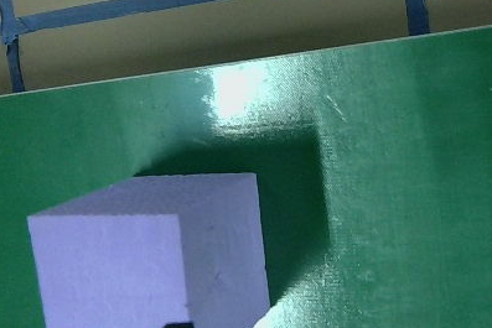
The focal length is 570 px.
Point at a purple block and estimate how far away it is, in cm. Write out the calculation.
Location: (144, 254)
Edge pixels: (41, 294), (264, 271)
Apparent size = √((264 - 41)² + (294 - 271)²) = 224 px
Physical size ≈ 8.2 cm
Depth = focal length × physical size / apparent size = 570 × 8.2 / 224 = 20.9 cm
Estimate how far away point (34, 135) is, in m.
0.264
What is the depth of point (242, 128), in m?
0.235
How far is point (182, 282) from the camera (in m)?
0.188
